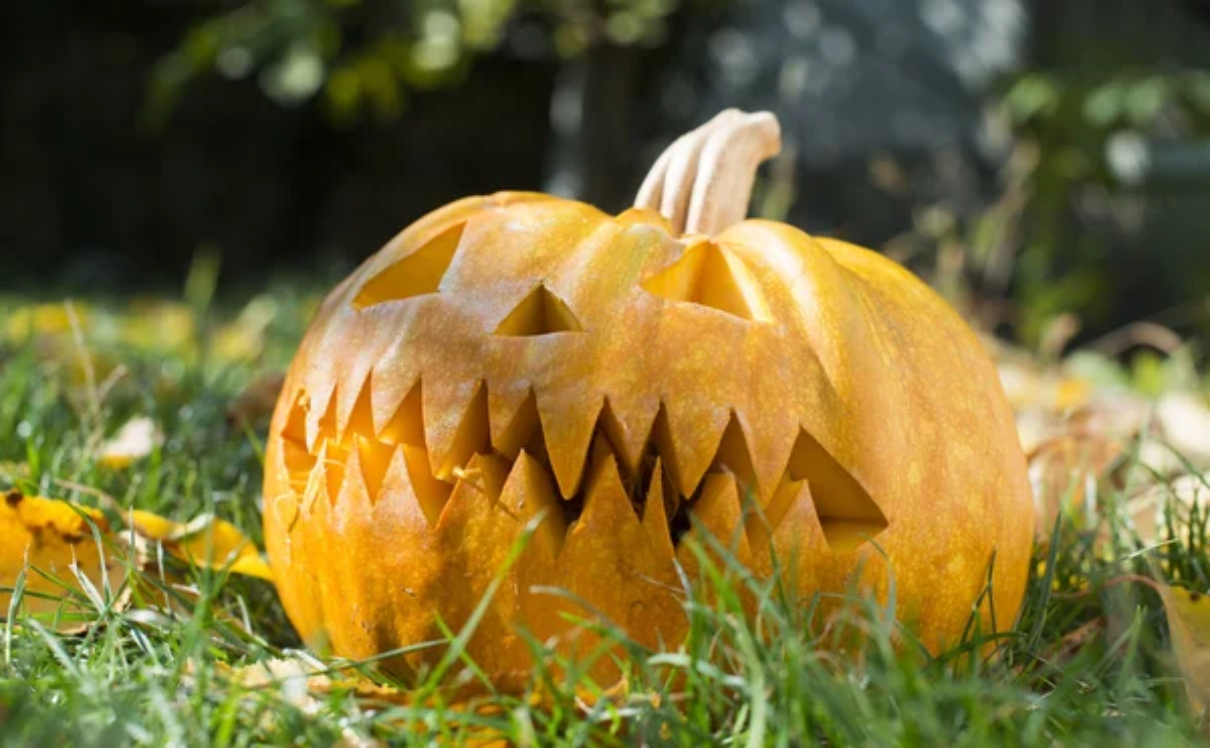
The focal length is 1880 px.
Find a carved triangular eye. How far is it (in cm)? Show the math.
Location: (710, 283)
Endpoints: (660, 271), (763, 297)
Span in the image = √((763 − 660)² + (297 − 271)²) = 106 px
Actual span ≈ 4.2 cm
Distance = focal length × actual span ÷ span in the image = 1880 × 4.2 ÷ 106 = 74.5 cm
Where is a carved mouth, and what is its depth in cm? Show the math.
Location: (608, 454)
Endpoints: (281, 436), (874, 503)
Span in the image = √((874 − 281)² + (503 − 436)²) = 597 px
Actual span ≈ 22.2 cm
Distance = focal length × actual span ÷ span in the image = 1880 × 22.2 ÷ 597 = 69.9 cm
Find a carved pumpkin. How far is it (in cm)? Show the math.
Location: (634, 426)
Endpoints: (271, 444), (1003, 402)
Span in the image = √((1003 − 271)² + (444 − 402)²) = 733 px
Actual span ≈ 27.4 cm
Distance = focal length × actual span ÷ span in the image = 1880 × 27.4 ÷ 733 = 70.3 cm
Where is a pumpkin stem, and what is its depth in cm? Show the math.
Location: (710, 172)
Endpoints: (664, 214), (773, 115)
Span in the image = √((773 − 664)² + (214 − 115)²) = 147 px
Actual span ≈ 6.3 cm
Distance = focal length × actual span ÷ span in the image = 1880 × 6.3 ÷ 147 = 80.6 cm
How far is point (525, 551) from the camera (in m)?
0.672
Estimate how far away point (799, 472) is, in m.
0.705
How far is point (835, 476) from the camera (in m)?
0.700
